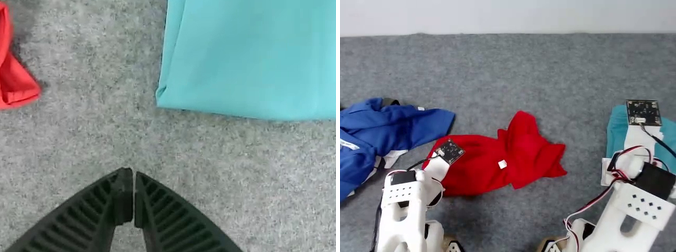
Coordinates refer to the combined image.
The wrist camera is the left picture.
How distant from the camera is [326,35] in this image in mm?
225

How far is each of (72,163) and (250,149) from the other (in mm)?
127

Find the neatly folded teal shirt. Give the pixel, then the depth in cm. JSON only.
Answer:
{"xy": [275, 20], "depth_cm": 22.5}

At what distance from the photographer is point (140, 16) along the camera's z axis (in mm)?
235

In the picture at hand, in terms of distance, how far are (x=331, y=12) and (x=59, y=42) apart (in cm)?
17.4

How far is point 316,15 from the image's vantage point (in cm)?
22.4

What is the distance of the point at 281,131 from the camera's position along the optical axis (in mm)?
259

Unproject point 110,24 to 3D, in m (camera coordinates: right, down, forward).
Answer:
(-0.039, -0.067, 0.233)

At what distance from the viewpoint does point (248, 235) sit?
26.4cm

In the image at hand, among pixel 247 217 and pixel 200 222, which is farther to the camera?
pixel 247 217

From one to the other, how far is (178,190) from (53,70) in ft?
0.393

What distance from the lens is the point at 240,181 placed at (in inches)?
10.18

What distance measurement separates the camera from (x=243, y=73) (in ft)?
0.746

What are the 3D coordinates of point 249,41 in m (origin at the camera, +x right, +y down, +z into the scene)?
(0.051, -0.053, 0.225)

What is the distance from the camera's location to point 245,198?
0.260m

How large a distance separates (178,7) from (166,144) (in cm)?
9.2

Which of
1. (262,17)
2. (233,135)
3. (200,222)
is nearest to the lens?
(200,222)

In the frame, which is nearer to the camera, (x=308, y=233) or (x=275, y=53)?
(x=275, y=53)
